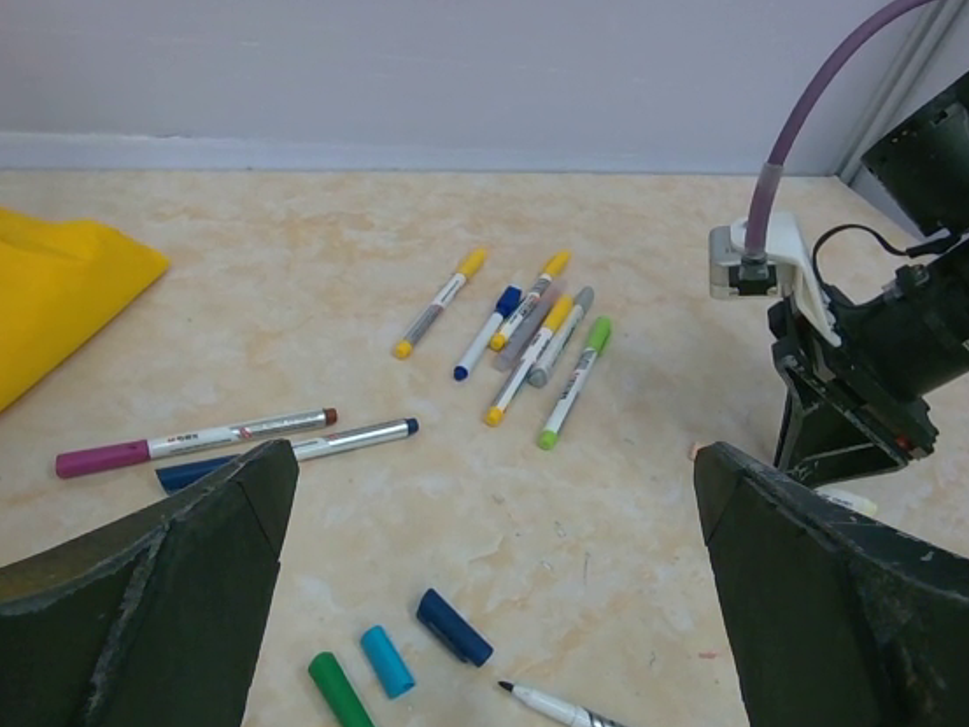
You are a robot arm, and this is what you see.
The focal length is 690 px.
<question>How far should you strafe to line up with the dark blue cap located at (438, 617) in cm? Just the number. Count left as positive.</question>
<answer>2.6</answer>
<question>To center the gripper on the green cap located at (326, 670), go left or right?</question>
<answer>left</answer>
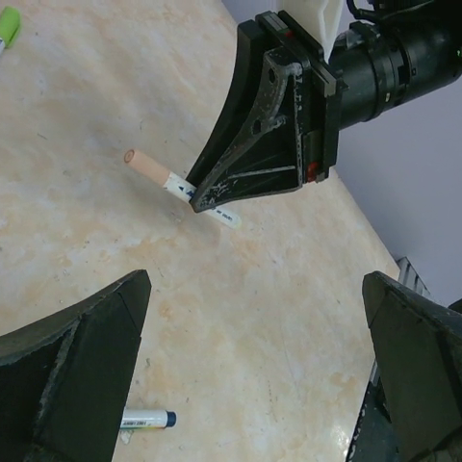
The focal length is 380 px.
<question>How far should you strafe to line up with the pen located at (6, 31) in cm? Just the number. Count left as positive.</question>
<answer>18.6</answer>
